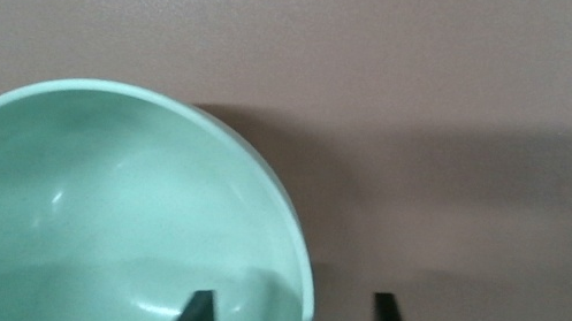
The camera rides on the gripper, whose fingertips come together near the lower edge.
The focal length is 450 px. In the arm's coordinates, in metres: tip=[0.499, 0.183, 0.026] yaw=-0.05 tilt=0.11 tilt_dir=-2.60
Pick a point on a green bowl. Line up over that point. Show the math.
Green bowl: pixel (109, 201)
Spot straight below the gripper: (296, 314)
Error right in the image ≈ -0.084 m
Error up in the image ≈ 0.035 m
Image right, in the arm's axes = (cos(yaw), sin(yaw)) = (cos(-0.05), sin(-0.05)) = (0.999, -0.050)
Image up, in the arm's axes = (-sin(yaw), cos(yaw)) = (0.050, 0.999)
Move = error right * image right + error up * image up = -0.084 * (0.999, -0.050) + 0.035 * (0.050, 0.999) = (-0.082, 0.039) m
Goal = tip + move = (0.499, 0.183) + (-0.082, 0.039) = (0.417, 0.222) m
Distance to move = sqrt((-0.082)^2 + 0.039^2) = 0.091 m
Already lined up (within 0.02 m)? 0.091 >= 0.02, so no
